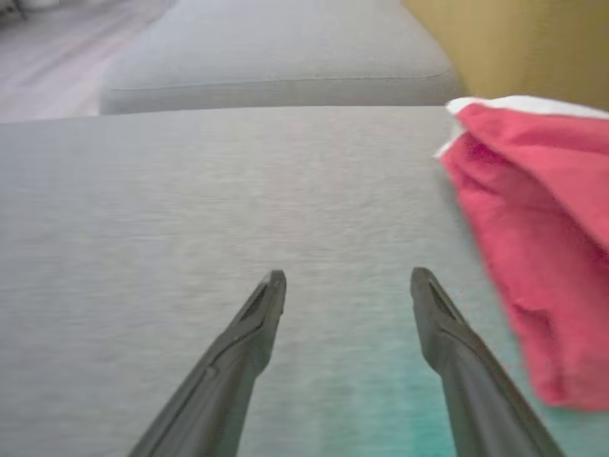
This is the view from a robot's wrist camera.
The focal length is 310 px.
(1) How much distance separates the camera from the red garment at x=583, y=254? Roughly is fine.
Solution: 0.12 m
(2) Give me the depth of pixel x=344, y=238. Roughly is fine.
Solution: 0.16 m
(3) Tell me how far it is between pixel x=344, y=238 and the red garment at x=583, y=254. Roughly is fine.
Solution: 0.11 m
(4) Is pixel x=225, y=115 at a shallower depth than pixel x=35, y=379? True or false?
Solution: false
